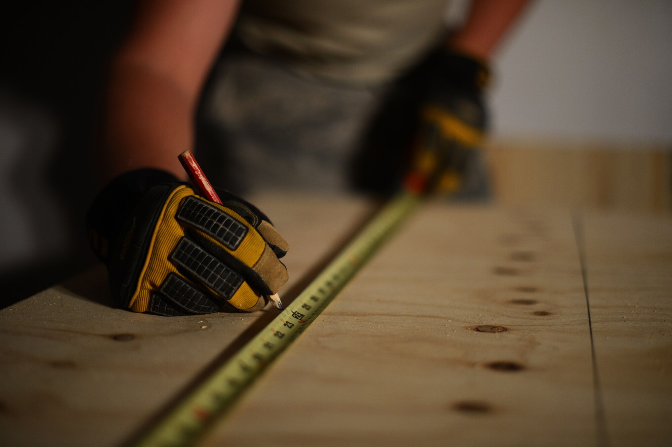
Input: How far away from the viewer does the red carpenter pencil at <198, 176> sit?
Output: 52cm
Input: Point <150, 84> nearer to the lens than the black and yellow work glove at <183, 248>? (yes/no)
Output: no
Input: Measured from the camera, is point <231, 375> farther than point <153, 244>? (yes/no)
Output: no
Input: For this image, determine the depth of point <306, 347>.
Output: 47cm
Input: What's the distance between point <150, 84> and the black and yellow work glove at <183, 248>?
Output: 20cm
